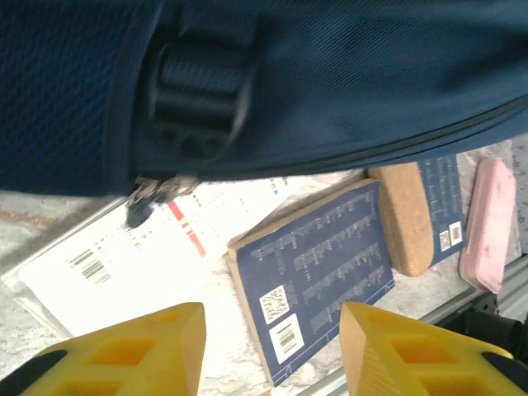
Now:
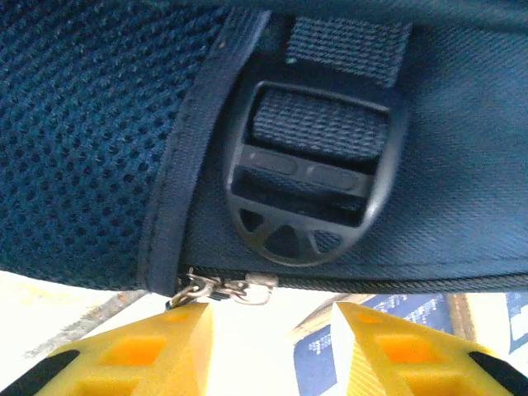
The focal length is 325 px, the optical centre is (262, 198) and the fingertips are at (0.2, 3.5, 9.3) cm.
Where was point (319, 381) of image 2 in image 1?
[264, 282]
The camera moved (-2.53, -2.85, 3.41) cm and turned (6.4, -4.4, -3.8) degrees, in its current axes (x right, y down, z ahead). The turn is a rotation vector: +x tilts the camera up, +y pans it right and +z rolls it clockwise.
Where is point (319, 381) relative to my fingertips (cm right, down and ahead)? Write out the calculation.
In image 1: (264, 282)
Lens distortion: small
Corrected for the turn = (264, 282) rotated by (-6.4, 4.4, 3.8) degrees = (283, 323)
Parallax in y = 323 − 381 = -58 px
Pixels from centre = 323 − 198 = 125 px
Depth = (focal length × move down − pixels from centre × move ahead) ÷ parallax = (325 × (-2.85) − 125 × 3.41) ÷ (-58) = (-926.25 − 426.25) ÷ (-58) = -1352.5 ÷ (-58) = 23.3 cm
Right of the camera ≈ 4.2 cm
Down from the camera ≈ 13.3 cm
Offset = (right, down, depth) − fingertips = (4.2, 13.3, 23.3) − (0.2, 3.5, 9.3) = (4.0, 9.8, 14.0) cm
Between the fingers? no
